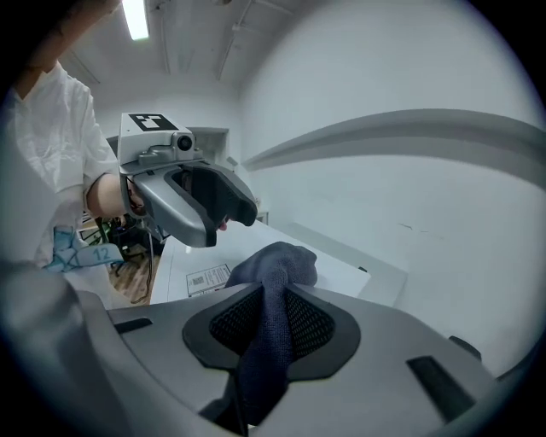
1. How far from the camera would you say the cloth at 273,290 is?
Looks like 10.0 cm.
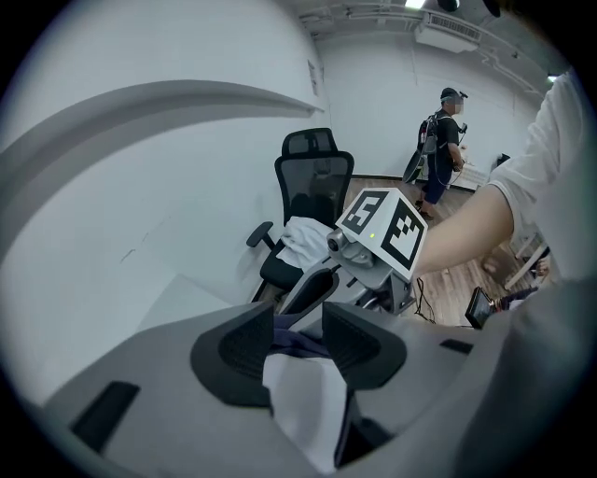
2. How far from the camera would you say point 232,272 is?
Looks like 89.2 cm.
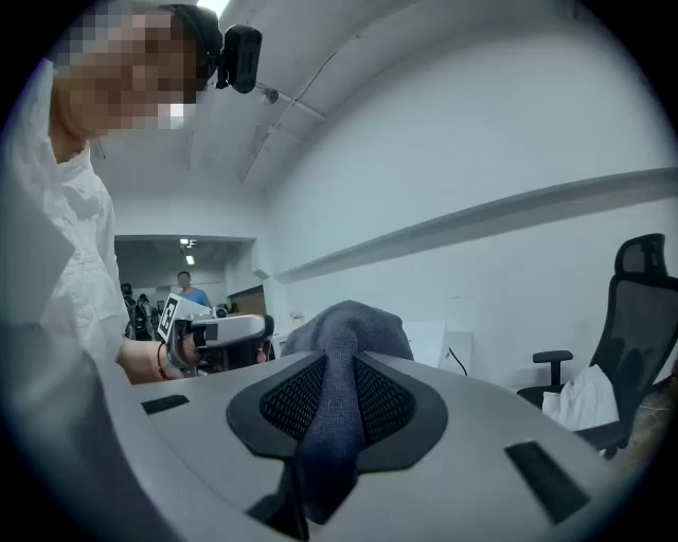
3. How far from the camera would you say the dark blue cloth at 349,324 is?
Looks like 11.9 cm.
